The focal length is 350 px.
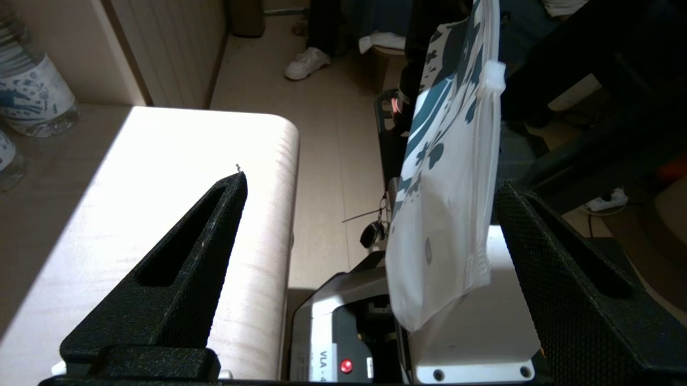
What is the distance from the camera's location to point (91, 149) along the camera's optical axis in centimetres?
39.1

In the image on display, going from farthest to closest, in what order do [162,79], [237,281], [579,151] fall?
[162,79] > [237,281] > [579,151]

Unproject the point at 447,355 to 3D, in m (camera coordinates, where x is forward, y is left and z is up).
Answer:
(0.339, -0.101, -0.155)

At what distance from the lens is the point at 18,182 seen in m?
0.353

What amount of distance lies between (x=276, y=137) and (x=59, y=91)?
239 millimetres

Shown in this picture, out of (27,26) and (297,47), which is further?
(297,47)

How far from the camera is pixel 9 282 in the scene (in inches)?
11.53

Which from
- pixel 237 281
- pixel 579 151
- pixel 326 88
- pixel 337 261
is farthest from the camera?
pixel 326 88

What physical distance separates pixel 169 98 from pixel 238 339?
90.3cm

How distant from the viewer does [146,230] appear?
13.17 inches

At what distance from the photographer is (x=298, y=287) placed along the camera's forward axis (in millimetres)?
1113

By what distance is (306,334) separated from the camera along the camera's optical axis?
2.575 ft

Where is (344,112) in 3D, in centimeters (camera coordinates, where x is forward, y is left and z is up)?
(163.7, 0.3, 40.1)

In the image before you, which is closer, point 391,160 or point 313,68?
point 391,160

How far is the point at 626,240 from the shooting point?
1366mm

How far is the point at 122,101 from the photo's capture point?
1.429ft

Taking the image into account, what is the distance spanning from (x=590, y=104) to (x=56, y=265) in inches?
78.57

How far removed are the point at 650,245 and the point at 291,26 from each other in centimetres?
205.4

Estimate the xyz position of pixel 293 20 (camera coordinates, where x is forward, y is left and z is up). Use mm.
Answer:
(2060, 305, 1059)

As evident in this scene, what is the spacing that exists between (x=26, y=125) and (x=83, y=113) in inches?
2.44

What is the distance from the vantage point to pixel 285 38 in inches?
76.64

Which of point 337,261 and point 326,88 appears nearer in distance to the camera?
point 337,261

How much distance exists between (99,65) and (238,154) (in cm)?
18.8
